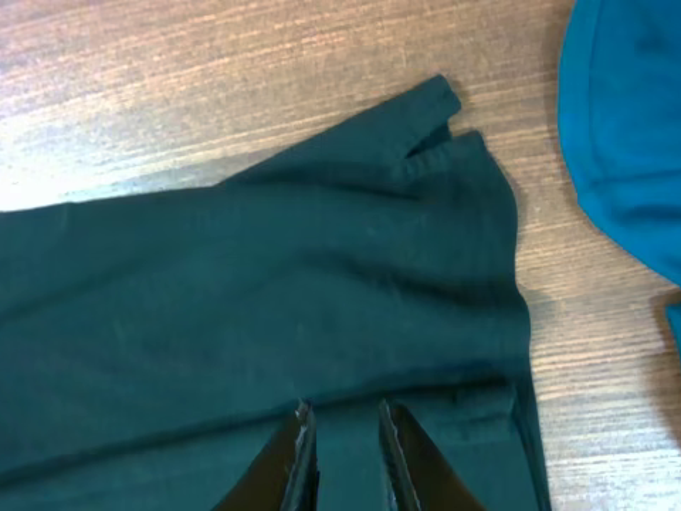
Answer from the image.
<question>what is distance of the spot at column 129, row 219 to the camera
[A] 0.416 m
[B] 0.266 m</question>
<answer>[B] 0.266 m</answer>
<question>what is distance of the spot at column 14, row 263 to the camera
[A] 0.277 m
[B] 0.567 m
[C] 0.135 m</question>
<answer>[A] 0.277 m</answer>
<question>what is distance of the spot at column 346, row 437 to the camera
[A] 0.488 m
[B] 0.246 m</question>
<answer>[B] 0.246 m</answer>
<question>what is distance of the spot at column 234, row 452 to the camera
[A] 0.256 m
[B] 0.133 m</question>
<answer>[A] 0.256 m</answer>
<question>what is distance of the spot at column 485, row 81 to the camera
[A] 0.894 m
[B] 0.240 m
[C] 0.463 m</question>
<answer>[B] 0.240 m</answer>
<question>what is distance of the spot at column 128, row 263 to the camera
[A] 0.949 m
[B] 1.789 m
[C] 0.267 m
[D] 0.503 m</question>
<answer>[C] 0.267 m</answer>
